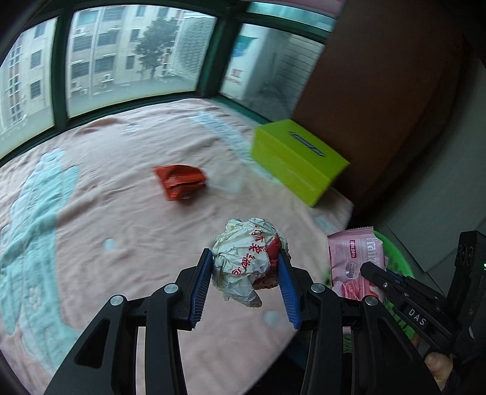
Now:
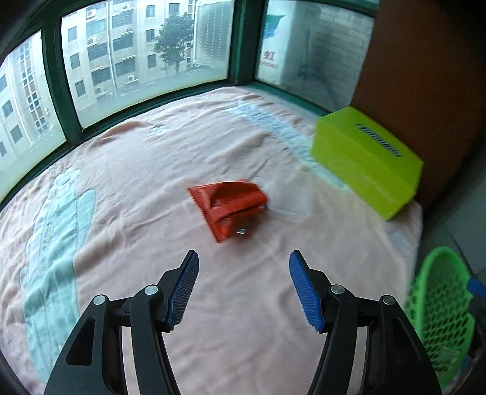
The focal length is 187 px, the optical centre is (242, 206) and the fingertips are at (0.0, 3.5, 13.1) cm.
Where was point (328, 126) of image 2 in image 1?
[264, 133]
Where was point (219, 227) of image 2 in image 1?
[171, 192]
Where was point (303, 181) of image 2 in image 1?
[239, 173]
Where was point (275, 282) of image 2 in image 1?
[207, 234]
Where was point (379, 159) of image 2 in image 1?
[302, 157]
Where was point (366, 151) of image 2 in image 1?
[292, 151]
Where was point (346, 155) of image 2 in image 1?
[276, 154]
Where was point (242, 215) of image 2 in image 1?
[187, 187]
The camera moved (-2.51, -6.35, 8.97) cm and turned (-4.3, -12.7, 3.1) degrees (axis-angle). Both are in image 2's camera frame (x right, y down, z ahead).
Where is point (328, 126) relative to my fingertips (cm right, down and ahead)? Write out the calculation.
In image 1: (264, 133)
Lens distortion: too large to triangulate
Estimated depth ≈ 27.6 cm
Right of the camera ≈ 14.8 cm
Down from the camera ≈ -13.7 cm
From the fingertips = (right, down, depth) − fingertips = (14.8, -13.7, 27.6) − (0.0, 3.5, 13.1) = (14.8, -17.2, 14.5) cm
Between the fingers? no
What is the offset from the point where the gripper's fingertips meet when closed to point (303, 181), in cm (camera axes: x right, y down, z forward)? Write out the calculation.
In image 1: (239, 173)
Lens distortion: small
Corrected for the turn = (239, 173) rotated by (4.3, 12.7, -3.1) degrees = (279, 156)
Shift in y = 156 − 181 = -25 px
Pixels from centre = 156 − 206 = -50 px
Depth = (focal length × move down − pixels from centre × move ahead) ÷ shift = (187 × (-6.35) − (-50) × 8.97) ÷ (-25) = (-1187.45 − (-448.5)) ÷ (-25) = -738.95 ÷ (-25) = 29.6 cm
Right of the camera ≈ 10.1 cm
Down from the camera ≈ -4.1 cm
From the fingertips = (right, down, depth) − fingertips = (10.1, -4.1, 29.6) − (0.0, 3.5, 13.1) = (10.1, -7.6, 16.5) cm
Between the fingers? no
